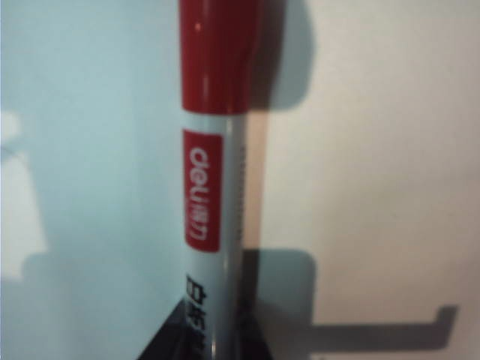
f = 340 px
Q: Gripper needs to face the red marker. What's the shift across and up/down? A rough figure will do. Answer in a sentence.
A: To line the gripper up with the red marker, it should move 0 cm right and 7 cm up.
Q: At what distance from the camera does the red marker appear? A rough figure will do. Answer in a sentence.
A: The range from the camera to the red marker is 6 cm.
